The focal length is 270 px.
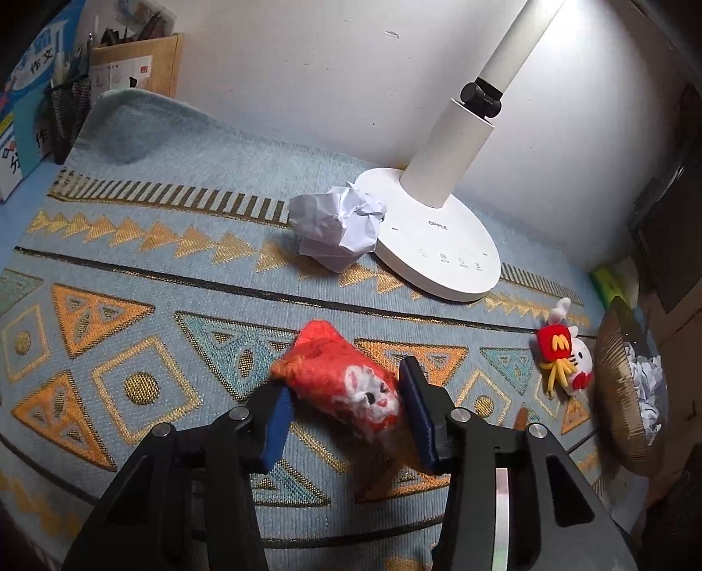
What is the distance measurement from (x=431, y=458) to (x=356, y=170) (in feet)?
0.846

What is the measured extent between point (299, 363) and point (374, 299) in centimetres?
8.1

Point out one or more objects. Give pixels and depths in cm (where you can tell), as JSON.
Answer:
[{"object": "red plush packet", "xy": [340, 387], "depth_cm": 9.5}, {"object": "basket", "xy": [622, 395]}, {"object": "rug", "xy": [131, 272], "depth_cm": 11.9}]

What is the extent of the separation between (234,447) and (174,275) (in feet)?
0.356

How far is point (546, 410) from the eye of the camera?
16.8 cm

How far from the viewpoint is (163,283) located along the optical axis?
0.409 feet

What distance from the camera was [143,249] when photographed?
13.0 centimetres

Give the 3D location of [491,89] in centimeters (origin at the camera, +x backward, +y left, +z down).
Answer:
(-14.6, -11.5, -16.2)

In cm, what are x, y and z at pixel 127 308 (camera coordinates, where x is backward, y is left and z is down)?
(-10.8, 11.7, 0.8)

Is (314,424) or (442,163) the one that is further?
(442,163)

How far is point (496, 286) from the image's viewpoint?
233 millimetres

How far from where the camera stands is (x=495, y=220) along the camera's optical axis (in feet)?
1.061

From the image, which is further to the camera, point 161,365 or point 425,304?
point 425,304

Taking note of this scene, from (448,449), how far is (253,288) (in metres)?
0.124

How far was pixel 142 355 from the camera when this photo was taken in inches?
3.95

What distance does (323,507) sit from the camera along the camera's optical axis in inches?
3.63

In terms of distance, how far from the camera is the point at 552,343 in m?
0.181

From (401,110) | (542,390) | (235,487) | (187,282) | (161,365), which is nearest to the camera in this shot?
(235,487)
